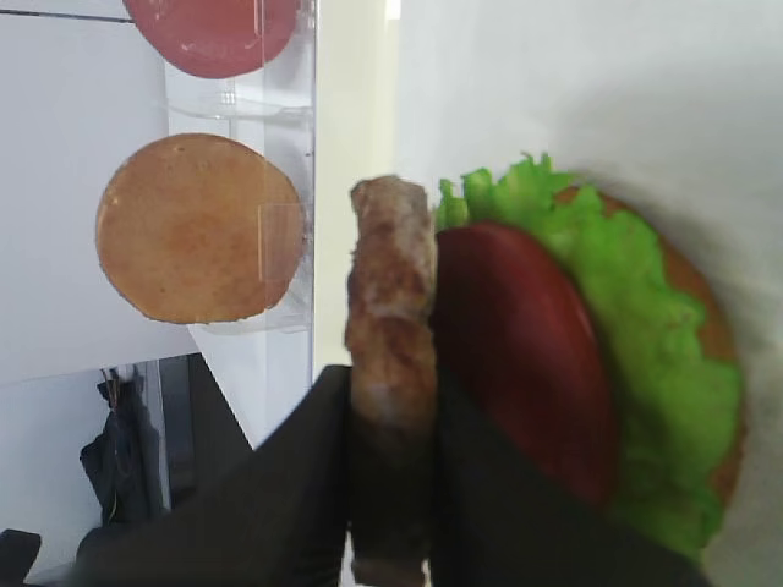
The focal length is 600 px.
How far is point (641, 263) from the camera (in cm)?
10.4
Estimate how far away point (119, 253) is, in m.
0.274
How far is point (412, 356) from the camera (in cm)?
9.4
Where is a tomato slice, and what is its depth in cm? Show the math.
Position in the image: (213, 39)
Endpoints: (147, 39), (288, 39)
Span in pixels = 288 − 147 = 141 px
Real span ≈ 6.3 cm
Depth = focal length × real span ÷ span in pixels = 600 × 6.3 ÷ 141 = 26.8 cm
